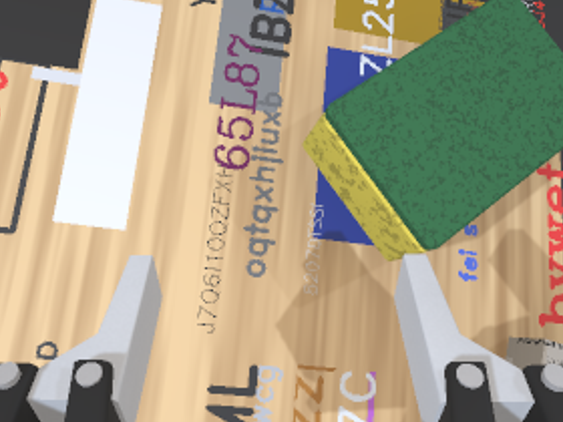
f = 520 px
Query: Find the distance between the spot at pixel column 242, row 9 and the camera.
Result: roughly 21.4 centimeters
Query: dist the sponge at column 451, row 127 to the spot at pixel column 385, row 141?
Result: roughly 2.5 centimeters
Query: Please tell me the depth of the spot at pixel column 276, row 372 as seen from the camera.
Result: roughly 18.7 centimeters
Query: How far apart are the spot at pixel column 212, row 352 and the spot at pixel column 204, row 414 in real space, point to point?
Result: roughly 2.1 centimeters
